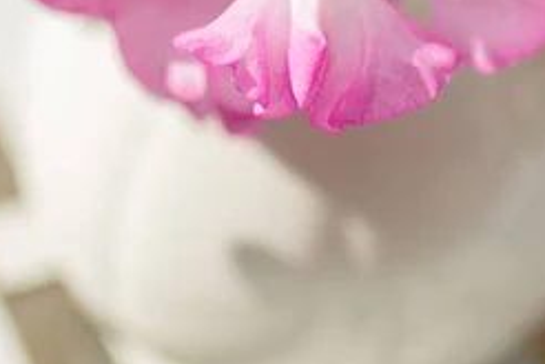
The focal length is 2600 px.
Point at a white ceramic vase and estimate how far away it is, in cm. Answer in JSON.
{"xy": [357, 238], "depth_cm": 47.5}
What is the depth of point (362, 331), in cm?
49.6
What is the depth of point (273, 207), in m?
0.473
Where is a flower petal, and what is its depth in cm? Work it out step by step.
Position in the image: (322, 49)
Endpoints: (182, 34), (448, 76)
Apparent size = √((448 − 182)² + (76 − 34)²) = 269 px
Real size ≈ 3.8 cm
Distance = focal length × real size ÷ apparent size = 2600 × 3.8 ÷ 269 = 36.7 cm
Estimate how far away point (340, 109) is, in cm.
36.3
